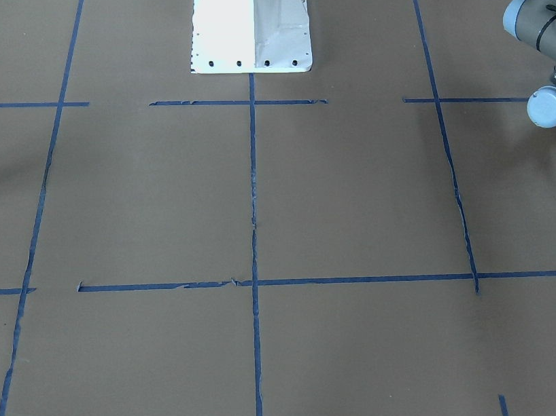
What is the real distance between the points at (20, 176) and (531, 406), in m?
1.006
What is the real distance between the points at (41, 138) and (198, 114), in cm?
31.4
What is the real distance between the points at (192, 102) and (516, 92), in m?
0.715
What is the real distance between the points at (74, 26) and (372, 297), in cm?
88.8
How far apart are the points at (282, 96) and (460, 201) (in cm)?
42.8
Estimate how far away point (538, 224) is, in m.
0.914
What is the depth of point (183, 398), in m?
0.755
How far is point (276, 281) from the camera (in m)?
0.838
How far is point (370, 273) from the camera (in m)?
0.850
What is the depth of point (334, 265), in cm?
85.4
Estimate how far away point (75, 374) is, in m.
0.757
